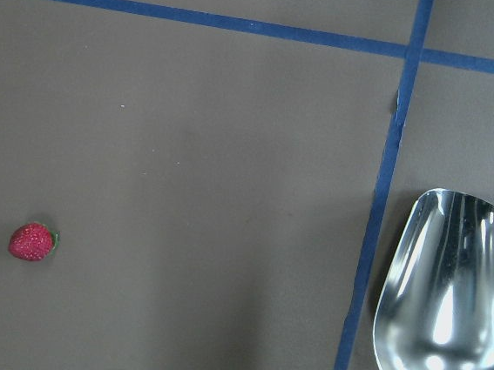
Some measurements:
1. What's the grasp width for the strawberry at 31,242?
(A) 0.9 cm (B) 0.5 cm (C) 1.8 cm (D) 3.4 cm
D
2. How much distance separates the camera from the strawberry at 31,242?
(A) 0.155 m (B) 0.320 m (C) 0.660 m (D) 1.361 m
B
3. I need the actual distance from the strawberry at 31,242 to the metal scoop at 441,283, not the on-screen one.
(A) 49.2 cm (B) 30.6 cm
B
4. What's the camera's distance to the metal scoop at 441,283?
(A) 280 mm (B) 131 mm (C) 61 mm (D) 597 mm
A
